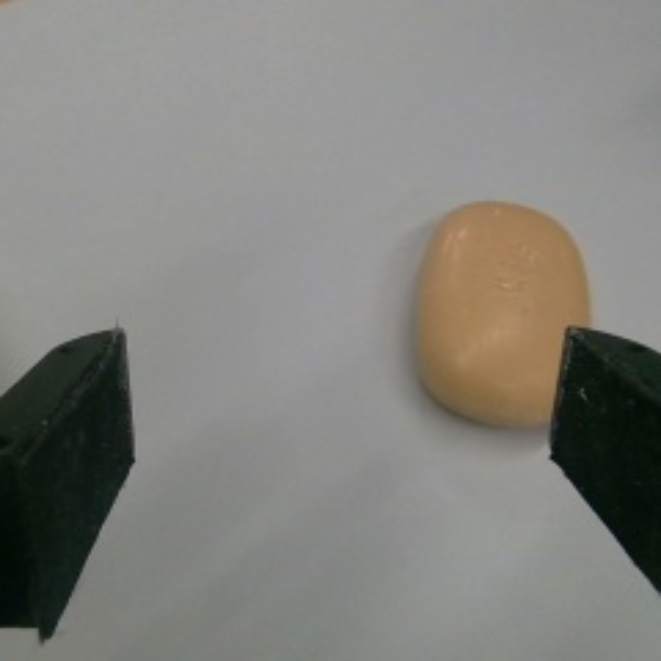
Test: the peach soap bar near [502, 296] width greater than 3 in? no
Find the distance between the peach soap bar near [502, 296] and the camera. Maybe 19.0 cm.
